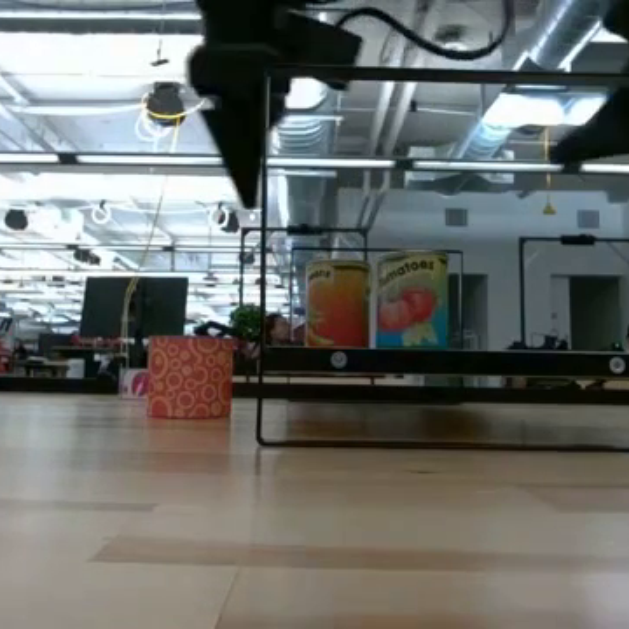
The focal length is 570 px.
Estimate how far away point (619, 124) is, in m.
0.404
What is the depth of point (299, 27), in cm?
38.2
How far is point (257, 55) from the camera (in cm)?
32.0
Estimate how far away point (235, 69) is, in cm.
32.2
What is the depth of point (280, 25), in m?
0.377
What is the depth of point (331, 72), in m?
0.390
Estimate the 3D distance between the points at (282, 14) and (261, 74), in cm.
8.3
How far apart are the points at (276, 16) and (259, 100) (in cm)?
5.6
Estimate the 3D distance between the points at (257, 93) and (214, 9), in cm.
6.2
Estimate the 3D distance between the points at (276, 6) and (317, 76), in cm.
5.7
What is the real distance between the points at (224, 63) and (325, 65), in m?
0.095
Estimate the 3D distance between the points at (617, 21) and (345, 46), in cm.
21.2
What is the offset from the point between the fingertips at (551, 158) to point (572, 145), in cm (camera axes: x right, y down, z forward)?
0.9, -0.5, -1.4
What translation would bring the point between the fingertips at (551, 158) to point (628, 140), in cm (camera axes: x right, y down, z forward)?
4.0, -0.3, -3.3
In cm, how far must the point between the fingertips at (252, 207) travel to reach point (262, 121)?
6.5
